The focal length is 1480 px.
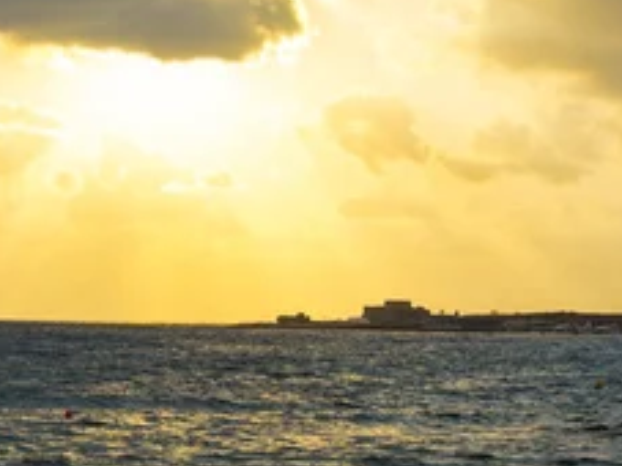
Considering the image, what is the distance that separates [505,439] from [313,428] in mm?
9527

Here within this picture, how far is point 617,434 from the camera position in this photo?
6904 cm

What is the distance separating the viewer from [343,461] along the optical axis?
53.4 m

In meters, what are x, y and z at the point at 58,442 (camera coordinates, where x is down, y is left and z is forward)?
(8.42, 10.12, 59.18)

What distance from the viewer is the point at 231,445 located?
2386 inches

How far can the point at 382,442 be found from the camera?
2485 inches

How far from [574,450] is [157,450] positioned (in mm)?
16738

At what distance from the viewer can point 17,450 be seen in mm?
54317

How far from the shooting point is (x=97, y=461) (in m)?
52.4

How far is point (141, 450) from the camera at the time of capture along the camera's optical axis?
57.7 metres

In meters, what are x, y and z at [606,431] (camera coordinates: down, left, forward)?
(9.27, -13.75, 70.22)

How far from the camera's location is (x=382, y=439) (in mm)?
64663

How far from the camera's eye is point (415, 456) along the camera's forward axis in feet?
184

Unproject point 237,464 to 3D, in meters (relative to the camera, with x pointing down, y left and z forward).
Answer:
(8.22, 2.64, 52.65)
